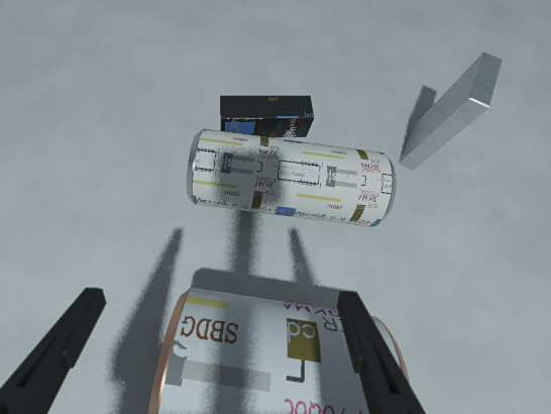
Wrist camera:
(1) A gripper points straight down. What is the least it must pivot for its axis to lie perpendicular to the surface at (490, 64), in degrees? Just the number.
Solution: 0
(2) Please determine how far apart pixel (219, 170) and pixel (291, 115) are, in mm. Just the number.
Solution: 82
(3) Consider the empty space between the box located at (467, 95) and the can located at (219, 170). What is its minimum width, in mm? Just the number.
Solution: 34
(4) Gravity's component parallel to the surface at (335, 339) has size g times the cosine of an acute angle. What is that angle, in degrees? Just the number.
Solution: 55
